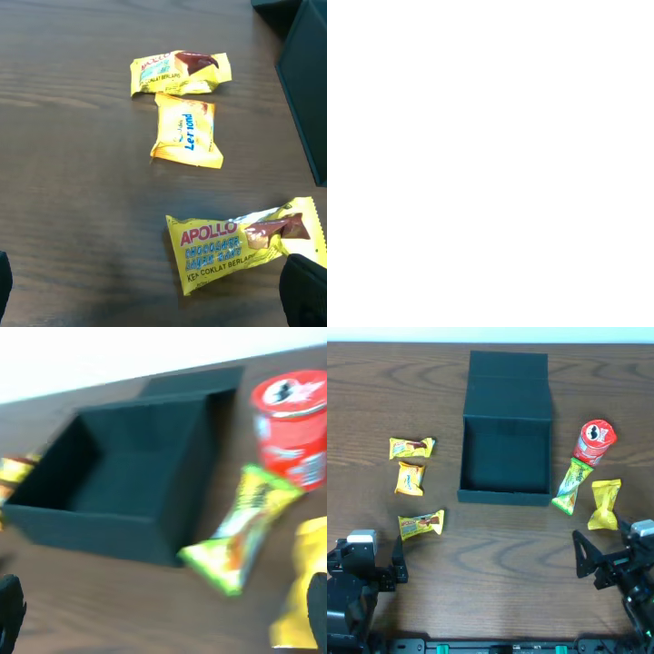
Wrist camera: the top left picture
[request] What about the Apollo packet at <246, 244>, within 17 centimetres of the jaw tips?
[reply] yep
